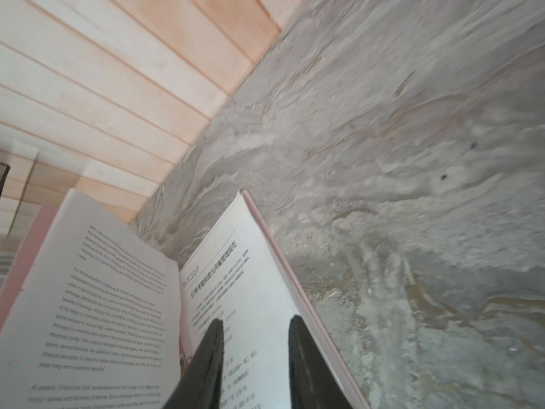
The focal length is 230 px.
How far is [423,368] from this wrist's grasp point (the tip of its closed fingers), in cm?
14.7

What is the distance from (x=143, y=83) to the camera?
0.382 metres

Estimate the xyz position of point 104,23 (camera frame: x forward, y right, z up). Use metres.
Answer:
(0.306, -0.246, 0.248)

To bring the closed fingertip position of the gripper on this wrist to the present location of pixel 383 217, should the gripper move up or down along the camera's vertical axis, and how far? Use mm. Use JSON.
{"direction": "up", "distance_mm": 39}

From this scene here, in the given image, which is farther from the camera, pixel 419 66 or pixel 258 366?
pixel 258 366

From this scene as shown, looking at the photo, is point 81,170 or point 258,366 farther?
point 81,170

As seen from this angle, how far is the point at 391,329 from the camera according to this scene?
18.5 cm

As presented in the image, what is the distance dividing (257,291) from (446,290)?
0.174 metres

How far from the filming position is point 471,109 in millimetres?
185

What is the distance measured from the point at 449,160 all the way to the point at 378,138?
0.057m

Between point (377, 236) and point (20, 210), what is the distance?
78.0 cm

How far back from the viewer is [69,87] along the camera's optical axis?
13.87 inches

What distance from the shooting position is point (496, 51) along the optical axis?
0.604 feet

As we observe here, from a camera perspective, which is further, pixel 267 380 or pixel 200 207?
pixel 200 207

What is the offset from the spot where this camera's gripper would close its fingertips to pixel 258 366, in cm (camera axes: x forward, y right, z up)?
(15.1, -0.6, -11.3)

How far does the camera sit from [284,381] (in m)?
0.224

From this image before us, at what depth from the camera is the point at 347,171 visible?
0.235m

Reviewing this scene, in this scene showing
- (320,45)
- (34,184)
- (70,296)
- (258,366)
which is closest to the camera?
(70,296)

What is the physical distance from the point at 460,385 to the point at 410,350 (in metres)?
0.027

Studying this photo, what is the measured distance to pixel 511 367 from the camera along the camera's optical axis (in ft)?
0.482

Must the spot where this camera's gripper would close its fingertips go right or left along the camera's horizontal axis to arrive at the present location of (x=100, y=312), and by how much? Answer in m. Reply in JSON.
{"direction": "left", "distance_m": 0.172}

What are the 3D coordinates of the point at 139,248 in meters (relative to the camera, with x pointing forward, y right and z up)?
(0.314, -0.194, -0.059)

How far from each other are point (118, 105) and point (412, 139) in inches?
18.27

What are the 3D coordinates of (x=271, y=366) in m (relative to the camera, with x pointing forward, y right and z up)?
(0.237, -0.003, -0.155)

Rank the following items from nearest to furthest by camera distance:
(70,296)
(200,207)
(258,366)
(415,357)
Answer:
(415,357) → (70,296) → (258,366) → (200,207)

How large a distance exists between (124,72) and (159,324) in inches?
14.98

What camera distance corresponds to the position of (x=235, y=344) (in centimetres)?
27.1
